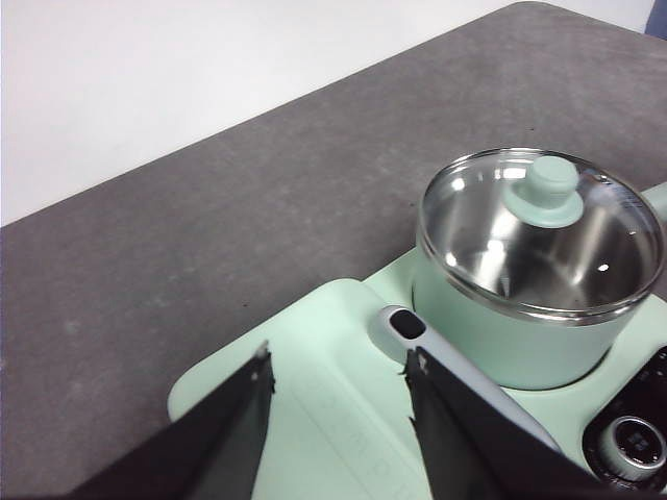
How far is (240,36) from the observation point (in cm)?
61.8

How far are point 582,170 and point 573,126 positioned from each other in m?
0.343

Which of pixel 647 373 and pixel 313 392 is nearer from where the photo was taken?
pixel 313 392

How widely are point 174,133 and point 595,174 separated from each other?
512 mm

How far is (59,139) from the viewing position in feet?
1.802

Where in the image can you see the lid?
[542, 234]

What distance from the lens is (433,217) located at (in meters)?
0.337

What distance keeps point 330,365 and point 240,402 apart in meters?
0.232

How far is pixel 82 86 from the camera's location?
20.98 inches

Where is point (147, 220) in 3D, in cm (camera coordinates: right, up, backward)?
(-22.8, 3.6, -55.9)

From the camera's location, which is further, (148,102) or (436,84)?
(436,84)

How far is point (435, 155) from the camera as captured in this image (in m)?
0.619

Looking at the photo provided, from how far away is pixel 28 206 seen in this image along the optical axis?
22.48 inches

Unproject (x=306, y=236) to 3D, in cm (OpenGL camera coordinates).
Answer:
(-3.9, 1.5, -52.9)

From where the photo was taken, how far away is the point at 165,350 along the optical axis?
1.430ft

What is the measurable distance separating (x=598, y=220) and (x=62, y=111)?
55.0 cm

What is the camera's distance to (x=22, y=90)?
497 millimetres

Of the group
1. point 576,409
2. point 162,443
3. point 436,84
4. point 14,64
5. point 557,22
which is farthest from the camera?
point 557,22
